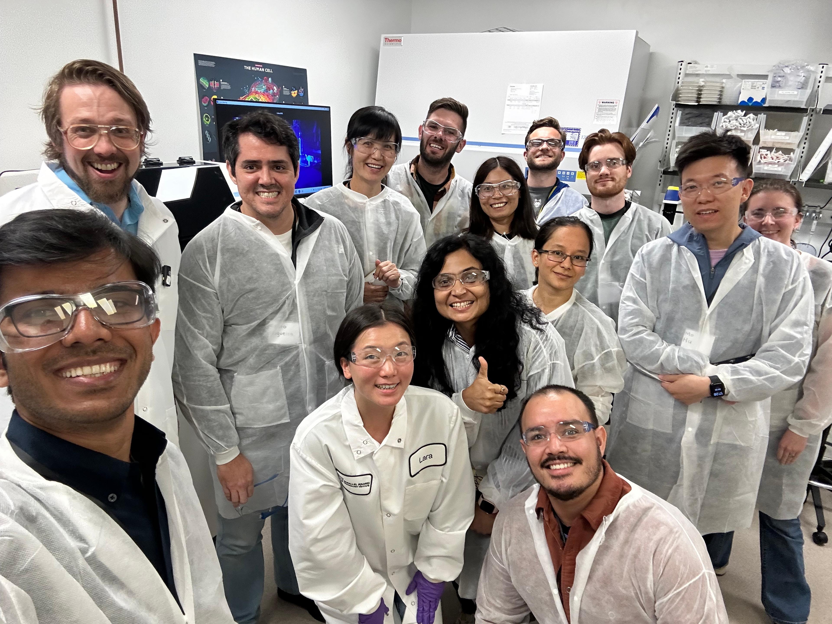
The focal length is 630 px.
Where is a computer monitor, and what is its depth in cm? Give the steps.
Position in the image: (304, 132)
Opposite edges: (217, 99), (331, 163)
Span in pixels = √((331 − 217)² + (163 − 99)²) = 131 px
True span ≈ 62.7 cm
Distance from the camera = focal length × true span / span in pixels = 630 × 62.7 / 131 = 301.5 cm
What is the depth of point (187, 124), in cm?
270.9
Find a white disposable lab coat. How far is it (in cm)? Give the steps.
Position in the image: (260, 338)
Opposite edges: (230, 516), (295, 204)
Span in pixels = √((295 − 230)² + (516 − 204)²) = 319 px
True span ≈ 76.0 cm
Distance from the camera = focal length × true span / span in pixels = 630 × 76.0 / 319 = 150.1 cm
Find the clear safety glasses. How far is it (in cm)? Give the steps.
Position in the image: (96, 132)
Opposite edges: (58, 129), (140, 137)
Span in pixels = √((140 − 58)² + (137 − 129)²) = 82 px
True span ≈ 17.2 cm
Distance from the camera = focal length × true span / span in pixels = 630 × 17.2 / 82 = 132.1 cm
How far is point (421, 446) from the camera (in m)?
1.431
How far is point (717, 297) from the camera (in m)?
1.598
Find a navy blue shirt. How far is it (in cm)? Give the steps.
Position in the image: (107, 482)
Opposite edges: (14, 412), (181, 605)
Span in pixels = √((181 − 14)² + (605 − 412)²) = 255 px
True span ≈ 37.7 cm
Distance from the camera = focal length × true span / span in pixels = 630 × 37.7 / 255 = 93.1 cm
